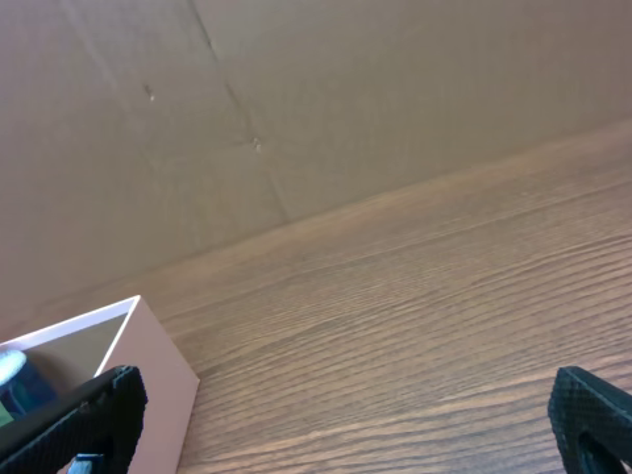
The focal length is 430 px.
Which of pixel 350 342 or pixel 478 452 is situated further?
pixel 350 342

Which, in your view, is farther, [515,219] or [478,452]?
[515,219]

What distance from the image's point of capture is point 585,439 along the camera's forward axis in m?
0.078

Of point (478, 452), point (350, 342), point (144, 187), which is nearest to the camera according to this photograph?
point (478, 452)

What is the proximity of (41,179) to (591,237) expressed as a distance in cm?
68.4

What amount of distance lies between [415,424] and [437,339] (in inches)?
3.12

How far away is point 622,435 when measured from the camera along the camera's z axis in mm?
68

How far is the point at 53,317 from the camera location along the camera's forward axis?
0.654m

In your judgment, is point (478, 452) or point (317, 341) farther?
point (317, 341)

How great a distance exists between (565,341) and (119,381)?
299mm

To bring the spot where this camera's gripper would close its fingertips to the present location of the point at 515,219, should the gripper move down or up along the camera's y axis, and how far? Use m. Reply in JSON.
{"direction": "up", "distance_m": 0.053}

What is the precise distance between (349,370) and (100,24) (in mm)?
490

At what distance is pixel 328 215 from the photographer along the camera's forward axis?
2.056 ft

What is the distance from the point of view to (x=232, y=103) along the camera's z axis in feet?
1.837

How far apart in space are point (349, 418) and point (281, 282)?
225 mm

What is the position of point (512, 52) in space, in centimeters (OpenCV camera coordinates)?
(24.8, -23.3, 51.9)

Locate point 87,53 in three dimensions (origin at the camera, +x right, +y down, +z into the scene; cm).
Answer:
(-27.8, -22.5, 53.4)

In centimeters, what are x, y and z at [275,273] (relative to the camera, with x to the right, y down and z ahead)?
(-4.8, 4.5, 53.1)

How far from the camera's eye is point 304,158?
1.947 feet

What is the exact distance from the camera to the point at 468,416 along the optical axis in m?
0.271

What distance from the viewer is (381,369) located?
33.4 centimetres

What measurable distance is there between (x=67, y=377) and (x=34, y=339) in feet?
0.149

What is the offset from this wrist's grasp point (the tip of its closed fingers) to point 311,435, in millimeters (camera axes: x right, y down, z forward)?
(-8, 107, 210)

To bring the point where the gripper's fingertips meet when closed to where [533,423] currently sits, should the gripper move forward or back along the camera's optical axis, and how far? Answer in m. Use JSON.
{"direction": "forward", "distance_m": 0.155}

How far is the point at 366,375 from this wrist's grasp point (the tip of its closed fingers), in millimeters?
252

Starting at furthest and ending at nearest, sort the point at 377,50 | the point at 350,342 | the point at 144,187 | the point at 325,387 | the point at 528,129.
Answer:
the point at 144,187, the point at 528,129, the point at 377,50, the point at 350,342, the point at 325,387

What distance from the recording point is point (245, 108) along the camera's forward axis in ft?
1.848
